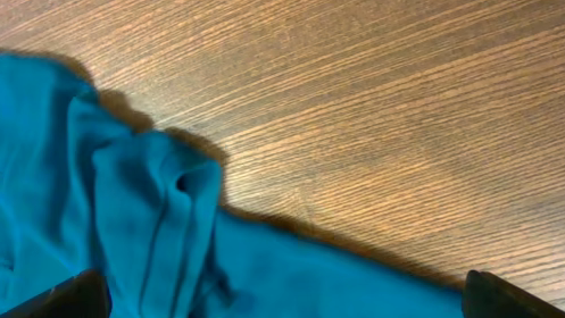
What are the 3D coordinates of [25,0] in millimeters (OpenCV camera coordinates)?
(-189, -117, 272)

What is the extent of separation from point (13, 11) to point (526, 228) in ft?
1.23

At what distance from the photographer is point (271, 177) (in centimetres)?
23.2

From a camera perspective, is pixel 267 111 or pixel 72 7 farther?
pixel 72 7

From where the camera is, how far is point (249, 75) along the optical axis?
0.763ft

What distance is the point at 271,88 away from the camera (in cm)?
22.9

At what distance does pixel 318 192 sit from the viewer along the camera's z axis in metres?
0.23

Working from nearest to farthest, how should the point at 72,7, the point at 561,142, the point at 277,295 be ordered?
the point at 561,142 < the point at 277,295 < the point at 72,7

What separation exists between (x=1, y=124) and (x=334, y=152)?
9.81 inches

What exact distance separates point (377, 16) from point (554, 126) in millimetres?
114

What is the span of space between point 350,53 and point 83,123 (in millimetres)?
186

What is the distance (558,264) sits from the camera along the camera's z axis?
0.19 metres

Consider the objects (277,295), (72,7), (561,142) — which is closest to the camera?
(561,142)

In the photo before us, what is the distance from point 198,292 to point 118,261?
6.2cm

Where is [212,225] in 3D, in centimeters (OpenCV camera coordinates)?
(-4.5, 4.2, 23.8)

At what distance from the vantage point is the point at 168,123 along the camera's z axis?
248 millimetres

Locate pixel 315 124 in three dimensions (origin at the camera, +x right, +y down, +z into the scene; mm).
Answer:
(20, -21, 224)

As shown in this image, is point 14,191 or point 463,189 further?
point 14,191

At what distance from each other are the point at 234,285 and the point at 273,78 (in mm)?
134

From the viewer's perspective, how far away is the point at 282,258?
0.23 m

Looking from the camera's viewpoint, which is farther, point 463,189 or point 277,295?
point 277,295

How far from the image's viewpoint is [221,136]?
9.42 inches

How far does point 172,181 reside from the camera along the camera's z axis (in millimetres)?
239
